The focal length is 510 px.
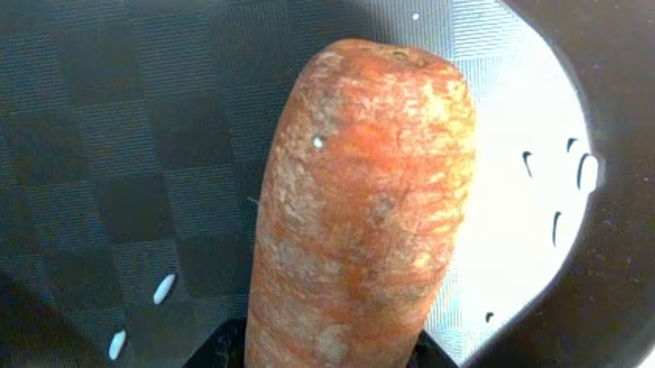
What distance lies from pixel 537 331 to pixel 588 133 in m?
0.036

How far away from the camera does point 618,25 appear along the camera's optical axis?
7.1cm

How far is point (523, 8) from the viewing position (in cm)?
7.7

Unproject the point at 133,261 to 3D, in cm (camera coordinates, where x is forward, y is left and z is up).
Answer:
(9.0, 3.5, -1.4)

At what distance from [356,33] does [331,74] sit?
19 millimetres

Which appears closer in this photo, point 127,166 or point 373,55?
point 373,55

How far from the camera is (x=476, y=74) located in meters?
0.081

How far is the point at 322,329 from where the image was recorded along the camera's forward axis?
0.226ft

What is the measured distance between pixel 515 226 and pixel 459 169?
0.105 feet

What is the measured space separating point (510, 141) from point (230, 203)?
0.048 meters

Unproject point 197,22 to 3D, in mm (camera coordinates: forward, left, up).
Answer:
(77, 20, 25)

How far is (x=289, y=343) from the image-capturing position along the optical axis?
0.072m

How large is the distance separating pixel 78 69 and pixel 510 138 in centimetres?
7.1

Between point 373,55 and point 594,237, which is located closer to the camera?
point 373,55

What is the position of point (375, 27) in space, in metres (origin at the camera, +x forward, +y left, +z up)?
(0.078, -0.007, 0.024)

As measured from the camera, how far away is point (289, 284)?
69 millimetres

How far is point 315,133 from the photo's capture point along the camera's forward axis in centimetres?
6.2

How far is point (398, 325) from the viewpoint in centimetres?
7.0

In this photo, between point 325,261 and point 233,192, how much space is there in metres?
0.027

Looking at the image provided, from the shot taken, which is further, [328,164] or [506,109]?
[506,109]

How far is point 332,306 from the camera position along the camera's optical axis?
2.66 inches
